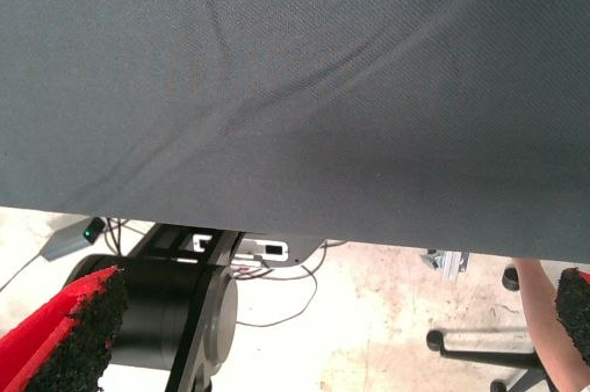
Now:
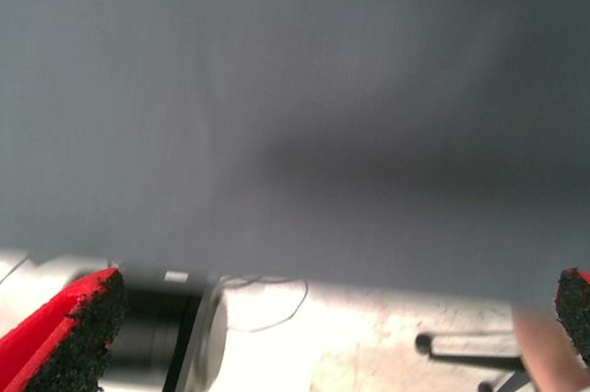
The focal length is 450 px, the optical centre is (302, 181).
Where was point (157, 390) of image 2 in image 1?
[166, 370]
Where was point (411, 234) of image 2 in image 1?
[422, 171]
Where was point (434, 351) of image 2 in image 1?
[446, 348]
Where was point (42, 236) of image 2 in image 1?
[51, 179]
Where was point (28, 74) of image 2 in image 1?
[37, 1]
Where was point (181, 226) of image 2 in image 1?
[189, 166]
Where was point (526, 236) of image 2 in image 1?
[540, 171]
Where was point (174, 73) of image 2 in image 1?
out of view
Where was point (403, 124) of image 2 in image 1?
[412, 47]
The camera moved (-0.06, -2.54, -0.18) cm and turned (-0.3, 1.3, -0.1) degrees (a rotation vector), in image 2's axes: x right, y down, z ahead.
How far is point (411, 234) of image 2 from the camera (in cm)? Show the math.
Match in image 1: (422, 171)
Lens distortion: small
Corrected for the turn = (422, 171) rotated by (0.3, -1.3, 0.1) degrees = (411, 169)
Shift in y = 169 - 234 = -65 px
Pixels from centre = 169 - 181 = -12 px
Depth = (focal length * move down - pixels from centre * move ahead) / shift = (450 * (-2.54) - (-12) * (-0.18)) / (-65) = (-1143 - 2.16) / (-65) = -1145.16 / (-65) = 17.6 cm
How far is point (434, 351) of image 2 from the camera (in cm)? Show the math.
Match in image 1: (446, 348)
Lens distortion: small
Corrected for the turn = (446, 348) rotated by (0.3, -1.3, 0.1) degrees = (434, 344)
Shift in y = 344 - 351 = -7 px, too small to triangulate
Depth ≈ 158.4 cm
